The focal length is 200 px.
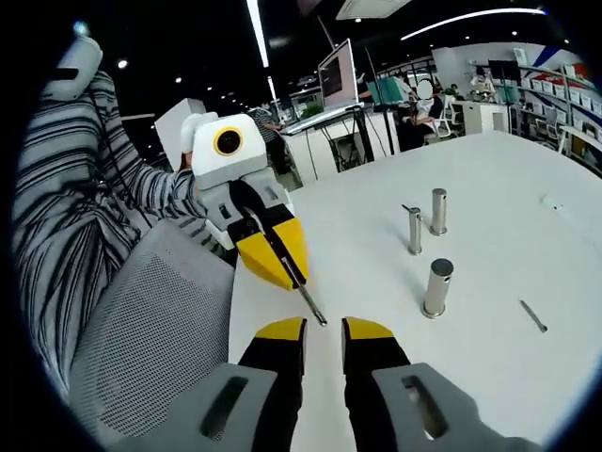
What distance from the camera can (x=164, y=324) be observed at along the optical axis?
178mm

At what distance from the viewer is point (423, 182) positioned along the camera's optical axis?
14.55 inches

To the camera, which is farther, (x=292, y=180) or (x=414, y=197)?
(x=292, y=180)

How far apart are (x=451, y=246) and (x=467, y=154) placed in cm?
41.5

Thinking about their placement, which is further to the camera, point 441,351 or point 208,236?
point 208,236

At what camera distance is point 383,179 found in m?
0.436

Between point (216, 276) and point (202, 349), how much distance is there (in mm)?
132

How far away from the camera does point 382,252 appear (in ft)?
0.835

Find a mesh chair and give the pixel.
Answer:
[150,330]

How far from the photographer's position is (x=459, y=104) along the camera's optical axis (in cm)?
214.6

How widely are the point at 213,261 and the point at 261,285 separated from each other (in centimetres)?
11.1

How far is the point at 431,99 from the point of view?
171.3 cm

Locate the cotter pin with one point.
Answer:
(309, 303)

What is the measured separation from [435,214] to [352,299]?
155 mm

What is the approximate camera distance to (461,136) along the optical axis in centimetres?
248.8

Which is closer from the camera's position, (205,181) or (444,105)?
(205,181)

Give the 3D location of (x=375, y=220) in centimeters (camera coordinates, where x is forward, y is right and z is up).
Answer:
(31.8, 10.3, 1.7)

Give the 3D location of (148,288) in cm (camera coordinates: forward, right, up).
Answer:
(19.0, -22.1, -7.7)

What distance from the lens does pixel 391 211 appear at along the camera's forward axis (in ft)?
1.067
